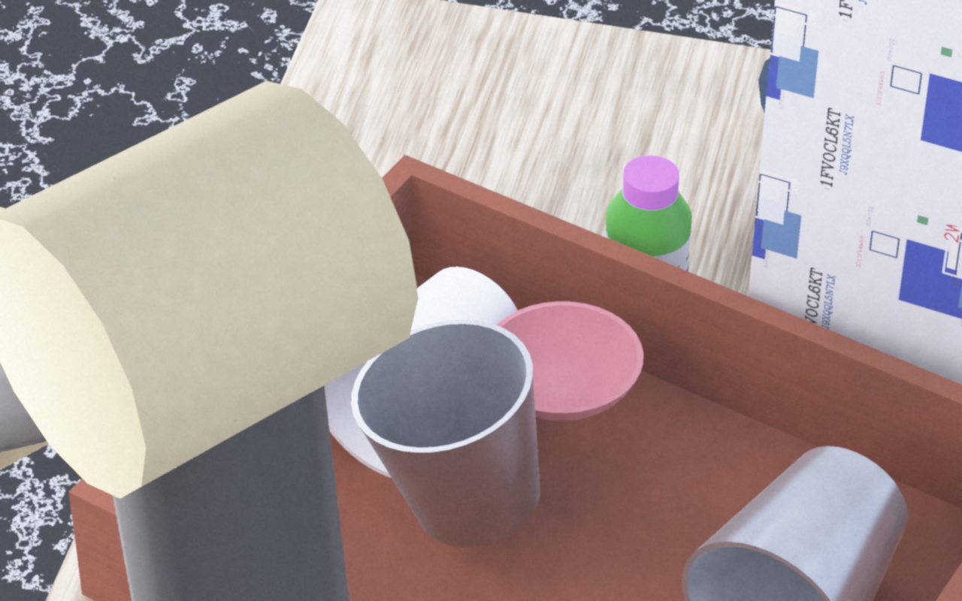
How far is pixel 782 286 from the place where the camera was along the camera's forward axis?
156.7 centimetres

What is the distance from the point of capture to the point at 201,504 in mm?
906

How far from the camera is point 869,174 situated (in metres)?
1.493

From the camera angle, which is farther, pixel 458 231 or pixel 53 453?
pixel 53 453

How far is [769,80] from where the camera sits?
148.2 cm

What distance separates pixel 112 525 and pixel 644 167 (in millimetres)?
356

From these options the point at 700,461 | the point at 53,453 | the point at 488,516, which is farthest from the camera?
the point at 53,453

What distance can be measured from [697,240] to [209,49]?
1626mm

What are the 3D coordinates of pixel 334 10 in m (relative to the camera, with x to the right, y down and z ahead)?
(-0.091, -0.180, 1.867)

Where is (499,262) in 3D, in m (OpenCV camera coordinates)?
(0.010, -0.021, 1.641)

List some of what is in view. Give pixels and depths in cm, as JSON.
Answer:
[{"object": "bowl", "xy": [576, 357], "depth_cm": 157.2}]

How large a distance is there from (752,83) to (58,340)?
1.002m

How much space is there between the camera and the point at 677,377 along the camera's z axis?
5.308 feet

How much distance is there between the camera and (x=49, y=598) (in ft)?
4.964

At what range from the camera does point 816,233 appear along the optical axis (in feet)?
5.030

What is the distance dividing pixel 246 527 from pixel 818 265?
2.244 ft

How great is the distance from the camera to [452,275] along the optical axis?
1.582 m

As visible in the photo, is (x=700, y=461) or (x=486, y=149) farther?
(x=486, y=149)
